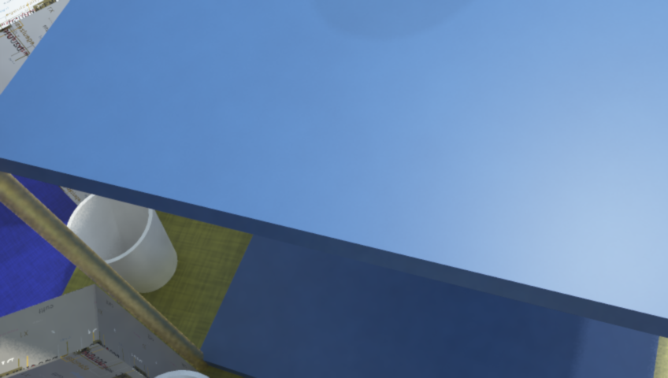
Between pixel (376,305) and pixel (183,6), the lens is nearest to pixel (183,6).
From where the picture was taken, pixel (125,68) is about 291 mm away.
Seen from the camera, pixel (124,343) lies at a depth of 390 mm.
The picture puts the cup located at (120,234) at a depth of 569 mm.
Taking pixel (127,376) as the reference, pixel (370,339) is farther away by 95 mm.
Between pixel (127,376) and pixel (376,305), the distance is 188 mm.
In this image, the depth of pixel (114,37) is roughly 304 mm.
The real-world distance between pixel (370,339) and the cup located at (120,234) is approximately 231 mm.
